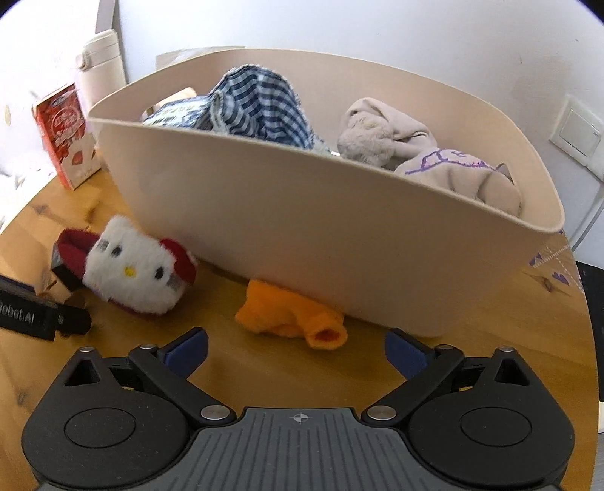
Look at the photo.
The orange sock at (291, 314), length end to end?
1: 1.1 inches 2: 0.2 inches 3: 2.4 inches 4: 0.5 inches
3
